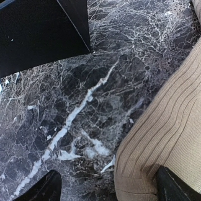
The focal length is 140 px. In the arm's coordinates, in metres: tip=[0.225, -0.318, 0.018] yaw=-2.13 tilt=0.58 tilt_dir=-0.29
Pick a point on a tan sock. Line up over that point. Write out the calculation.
Tan sock: at (193, 109)
Where the gripper would land: (111, 170)
Error right in the image: about 0.062 m
Error up in the image: about 0.045 m
Image right, in the arm's axes = (cos(yaw), sin(yaw)) = (cos(-2.13), sin(-2.13)) = (-0.531, -0.848)
Image up, in the arm's axes = (-sin(yaw), cos(yaw)) = (0.848, -0.531)
Move = error right * image right + error up * image up = 0.062 * (-0.531, -0.848) + 0.045 * (0.848, -0.531) = (0.005, -0.076) m
Goal = tip + move = (0.225, -0.318) + (0.005, -0.076) = (0.230, -0.394) m
Distance to move = sqrt(0.005^2 + (-0.076)^2) = 0.076 m
Lined up before moving (within 0.02 m)? 0.076 >= 0.02, so no
